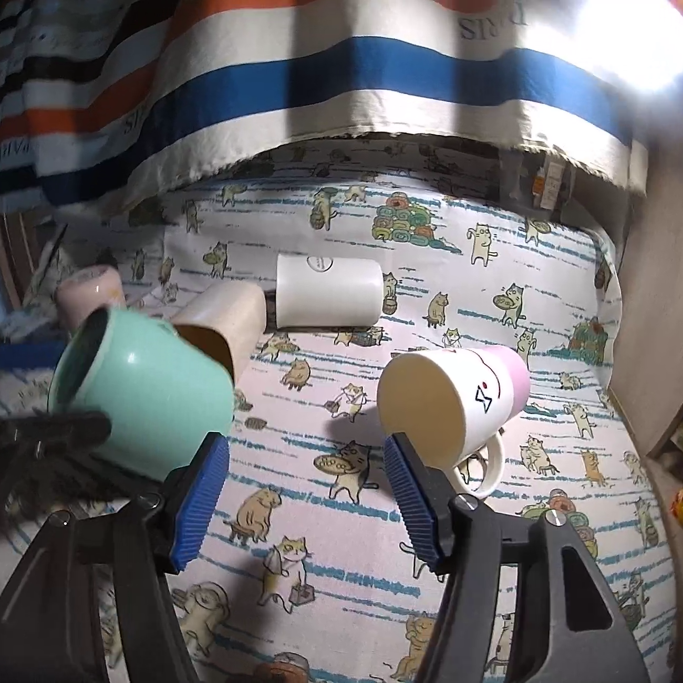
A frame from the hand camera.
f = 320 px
Prompt: Of the two ends of the x-interval covering the beige cup at (92, 288) and the white cup at (317, 290), which, right or left, is set by the beige cup at (92, 288)?
[A] left [B] right
Response: A

Prompt: Is the strip of image to the left of the green mug narrower than the strip to its right?
[A] yes [B] no
Response: A

Prompt: Suppose a gust pushed the green mug leftward in the camera's view. Would that bring it nearer to the white cup at (317, 290) side to side?
[A] no [B] yes
Response: A

Prompt: For the white cup at (317, 290) and the green mug to be equally far from the camera by moving only the white cup at (317, 290), should the white cup at (317, 290) go toward the camera or away from the camera?
[A] toward the camera [B] away from the camera
Response: A

Prompt: With a depth crop keeping only points closer than some threshold, which of the green mug or the beige cup at (92, 288) could be kept while the other is removed?
[A] the beige cup [B] the green mug
Response: B

Prompt: To push the beige cup at (92, 288) off the farther of the photo's left and right edges, which side of it do I poke, left or right?
[A] left [B] right
Response: A

